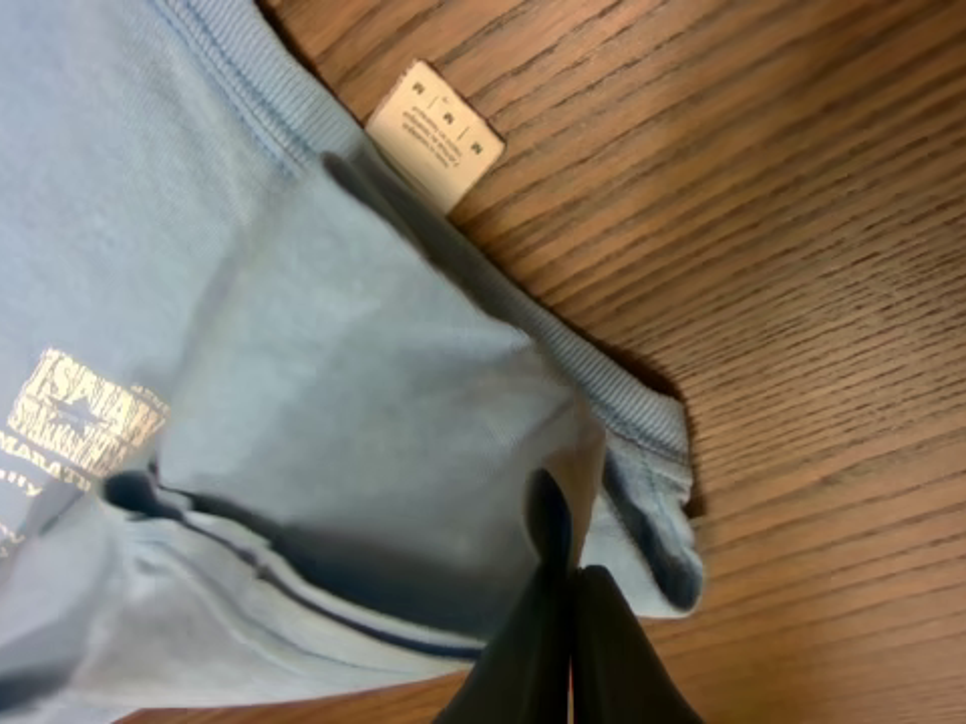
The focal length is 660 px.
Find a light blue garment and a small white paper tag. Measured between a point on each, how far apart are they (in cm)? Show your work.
Light blue garment: pixel (218, 312), depth ~ 18.5 cm
Small white paper tag: pixel (437, 141), depth ~ 14.8 cm
Offset in the image plane ~ 7.9 cm
Depth offset = 18.5 - 14.8 = 3.7 cm
Total distance = sqrt(offset in the image plane**2 + depth offset**2) = sqrt(7.9**2 + 3.7**2) = 8.7 cm
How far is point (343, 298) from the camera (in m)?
0.167
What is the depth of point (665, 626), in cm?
22.6
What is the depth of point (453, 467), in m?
0.190
